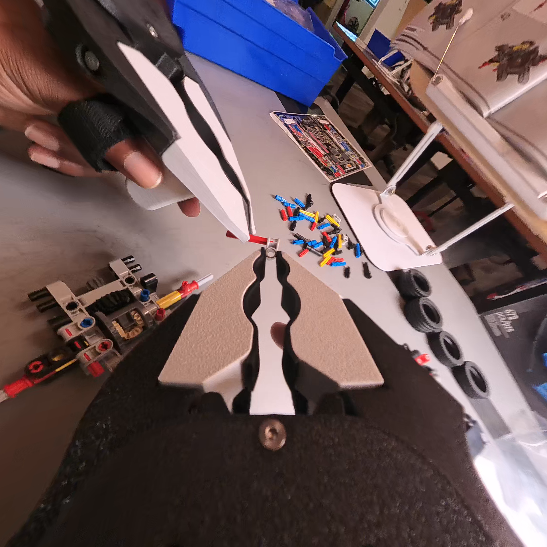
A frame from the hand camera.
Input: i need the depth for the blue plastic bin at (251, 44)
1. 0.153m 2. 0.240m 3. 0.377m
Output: 3.
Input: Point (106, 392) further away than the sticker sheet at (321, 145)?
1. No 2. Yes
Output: 1.
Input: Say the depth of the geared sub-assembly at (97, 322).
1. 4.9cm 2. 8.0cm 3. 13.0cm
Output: 3.
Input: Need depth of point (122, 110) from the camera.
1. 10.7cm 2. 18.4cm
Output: 1.
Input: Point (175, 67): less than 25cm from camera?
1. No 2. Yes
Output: 2.
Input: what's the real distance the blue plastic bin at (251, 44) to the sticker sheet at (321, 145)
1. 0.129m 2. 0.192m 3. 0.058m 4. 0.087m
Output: 2.
